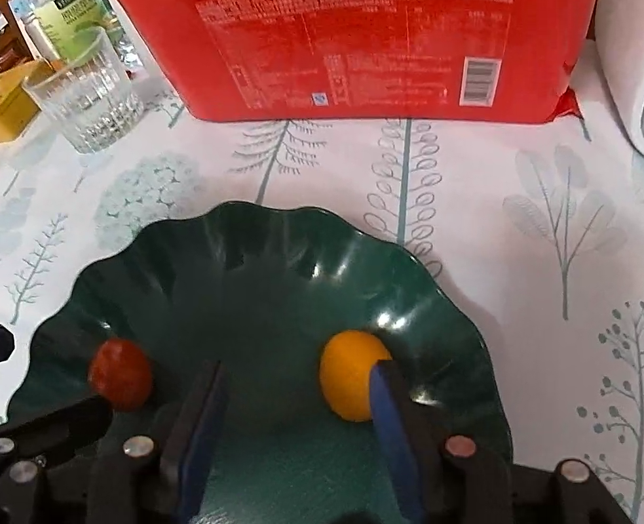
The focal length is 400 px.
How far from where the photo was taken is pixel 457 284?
192mm

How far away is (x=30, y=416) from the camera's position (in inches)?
3.65

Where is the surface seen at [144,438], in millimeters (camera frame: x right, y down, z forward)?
(-39, 39, 76)

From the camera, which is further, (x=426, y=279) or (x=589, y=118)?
(x=589, y=118)

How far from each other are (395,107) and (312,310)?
0.475ft

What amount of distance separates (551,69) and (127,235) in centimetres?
28.7

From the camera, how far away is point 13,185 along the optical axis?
0.988 ft

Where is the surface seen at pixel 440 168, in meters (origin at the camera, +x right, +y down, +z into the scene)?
(0.072, -0.056, 0.229)

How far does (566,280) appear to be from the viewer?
18.2 centimetres

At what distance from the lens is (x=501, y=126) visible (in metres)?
0.239

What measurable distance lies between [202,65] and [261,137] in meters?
0.066

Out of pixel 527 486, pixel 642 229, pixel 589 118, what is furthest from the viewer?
pixel 589 118

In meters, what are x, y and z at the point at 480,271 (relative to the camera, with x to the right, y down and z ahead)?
(0.081, 0.005, 0.193)

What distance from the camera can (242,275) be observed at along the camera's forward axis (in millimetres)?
198

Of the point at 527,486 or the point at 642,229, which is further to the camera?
the point at 642,229

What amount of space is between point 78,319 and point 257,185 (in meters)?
0.134

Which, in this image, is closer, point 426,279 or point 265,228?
point 426,279

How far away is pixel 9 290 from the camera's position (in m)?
0.236

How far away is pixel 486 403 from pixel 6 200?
41.2cm

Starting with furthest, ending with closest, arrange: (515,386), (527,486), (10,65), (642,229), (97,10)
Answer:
(10,65) → (97,10) → (642,229) → (515,386) → (527,486)

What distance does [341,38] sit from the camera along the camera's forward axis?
0.640ft

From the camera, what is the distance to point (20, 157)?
32.5 cm

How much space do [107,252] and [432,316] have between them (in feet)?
0.668
